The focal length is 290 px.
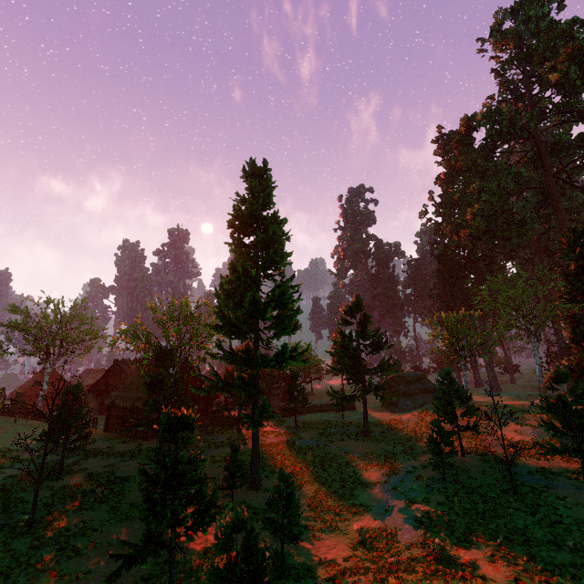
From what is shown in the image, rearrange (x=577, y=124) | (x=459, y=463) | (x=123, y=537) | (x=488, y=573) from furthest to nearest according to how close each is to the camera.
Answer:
(x=577, y=124) → (x=459, y=463) → (x=123, y=537) → (x=488, y=573)

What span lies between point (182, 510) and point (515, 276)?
46.8m

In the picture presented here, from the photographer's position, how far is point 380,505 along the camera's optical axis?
17.4 m

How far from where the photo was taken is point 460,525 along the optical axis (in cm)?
1352

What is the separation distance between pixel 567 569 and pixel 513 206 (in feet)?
135

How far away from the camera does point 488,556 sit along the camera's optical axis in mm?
11219

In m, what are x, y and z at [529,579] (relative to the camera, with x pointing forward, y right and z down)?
(9.80, 7.98, 9.67)

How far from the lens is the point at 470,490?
16578 mm

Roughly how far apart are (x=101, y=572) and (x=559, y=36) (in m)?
60.4

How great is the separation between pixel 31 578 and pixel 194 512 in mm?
6684

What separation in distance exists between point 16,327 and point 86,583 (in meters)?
38.7

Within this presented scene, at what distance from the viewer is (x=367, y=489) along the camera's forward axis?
19.8m

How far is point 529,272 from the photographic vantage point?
60844mm

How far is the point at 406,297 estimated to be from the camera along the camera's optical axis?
2790 inches

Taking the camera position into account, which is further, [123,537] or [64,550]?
[123,537]

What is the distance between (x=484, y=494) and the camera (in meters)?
16.0

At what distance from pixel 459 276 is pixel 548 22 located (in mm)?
34330

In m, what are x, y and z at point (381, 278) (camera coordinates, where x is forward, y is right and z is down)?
(72.62, 22.35, -3.29)

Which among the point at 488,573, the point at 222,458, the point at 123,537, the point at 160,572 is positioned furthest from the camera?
the point at 222,458

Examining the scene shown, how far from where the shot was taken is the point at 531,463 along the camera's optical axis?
1903cm

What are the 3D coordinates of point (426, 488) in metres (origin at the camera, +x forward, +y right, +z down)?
(17.20, 7.93, 11.59)

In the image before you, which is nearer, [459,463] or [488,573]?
[488,573]
